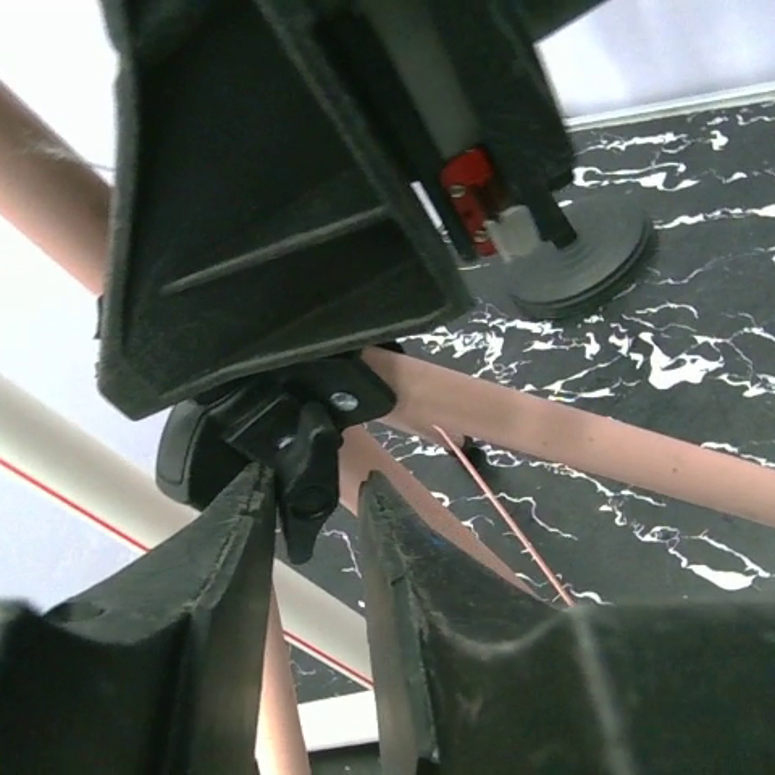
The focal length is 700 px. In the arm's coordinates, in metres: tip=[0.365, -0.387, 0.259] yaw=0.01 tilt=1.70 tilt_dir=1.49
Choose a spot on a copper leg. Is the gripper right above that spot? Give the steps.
Copper leg: at (536, 427)
Where the gripper would land: (315, 477)
Gap right in the picture ~ 0.041 m
Gap up in the picture ~ 0.011 m
Picture right, in the arm's axes = (cos(yaw), sin(yaw)) = (cos(0.01), sin(0.01)) = (1.000, 0.010)
Picture up, in the arm's axes = (-sin(yaw), cos(yaw)) = (-0.010, 1.000)
Move = gap right * picture right + gap up * picture up = 0.041 * (1.000, 0.010) + 0.011 * (-0.010, 1.000) = (0.041, 0.011) m
New position = tip + move = (0.365, -0.387) + (0.041, 0.011) = (0.406, -0.376) m
Length of the move = sqrt(0.041**2 + 0.011**2) = 0.042 m
Lined up (within 0.02 m)? 0.042 >= 0.02, so no
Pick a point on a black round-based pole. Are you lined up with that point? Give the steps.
Black round-based pole: at (564, 278)
Where the gripper would land: (315, 477)
Gap right in the picture ~ 0.045 m
Gap up in the picture ~ 0.325 m
Picture right, in the arm's axes = (cos(yaw), sin(yaw)) = (cos(0.01), sin(0.01)) = (1.000, 0.010)
Picture up, in the arm's axes = (-sin(yaw), cos(yaw)) = (-0.010, 1.000)
Move = gap right * picture right + gap up * picture up = 0.045 * (1.000, 0.010) + 0.325 * (-0.010, 1.000) = (0.042, 0.325) m
New position = tip + move = (0.365, -0.387) + (0.042, 0.325) = (0.407, -0.062) m
Length of the move = sqrt(0.042**2 + 0.325**2) = 0.328 m
Lined up (within 0.02 m)? 0.328 >= 0.02, so no
